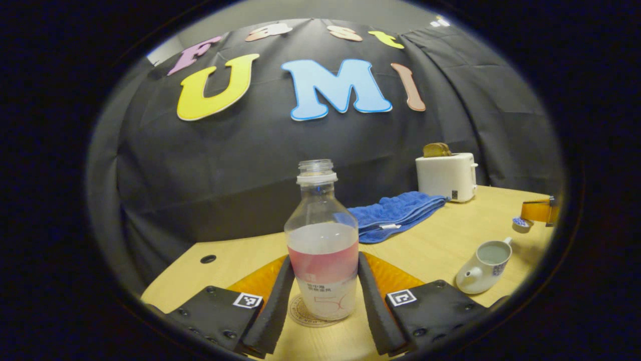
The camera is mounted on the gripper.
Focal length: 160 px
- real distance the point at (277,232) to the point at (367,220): 321 mm
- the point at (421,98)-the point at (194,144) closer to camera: the point at (194,144)
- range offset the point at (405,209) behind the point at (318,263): 322 mm
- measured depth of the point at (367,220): 396 mm
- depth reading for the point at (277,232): 533 mm
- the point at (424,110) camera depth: 599 mm
